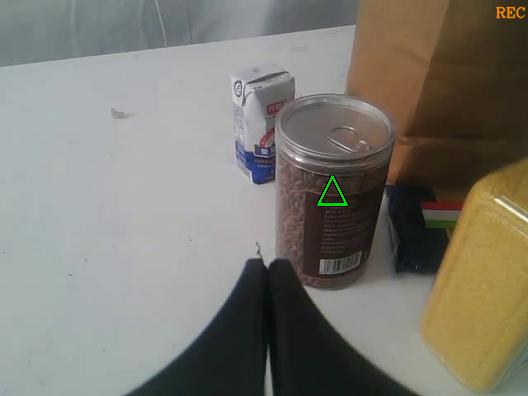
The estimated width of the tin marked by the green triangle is 6.8 centimeters.
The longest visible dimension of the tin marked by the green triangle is 13.9 centimeters.
